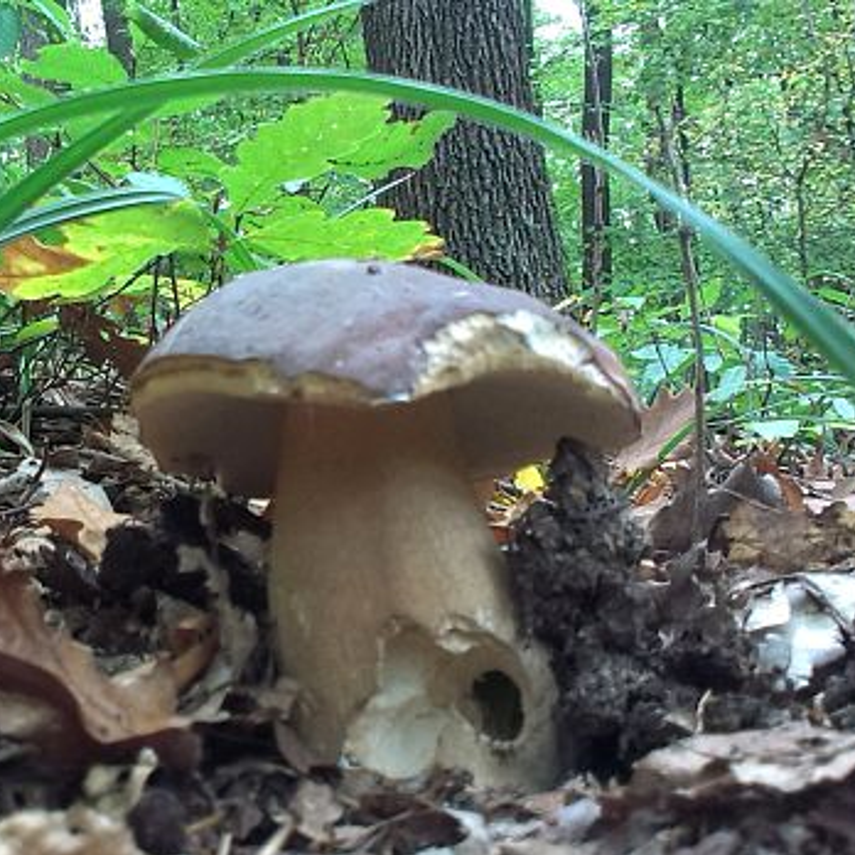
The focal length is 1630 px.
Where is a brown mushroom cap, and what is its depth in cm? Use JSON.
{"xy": [374, 369], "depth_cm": 30.7}
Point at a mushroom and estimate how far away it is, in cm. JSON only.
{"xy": [389, 492], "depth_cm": 35.6}
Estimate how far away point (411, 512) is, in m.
0.356
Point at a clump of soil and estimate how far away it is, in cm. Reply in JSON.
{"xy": [625, 627], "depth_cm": 34.5}
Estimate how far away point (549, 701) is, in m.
0.349
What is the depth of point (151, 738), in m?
0.303
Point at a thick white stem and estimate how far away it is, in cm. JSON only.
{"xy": [399, 603], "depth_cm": 34.8}
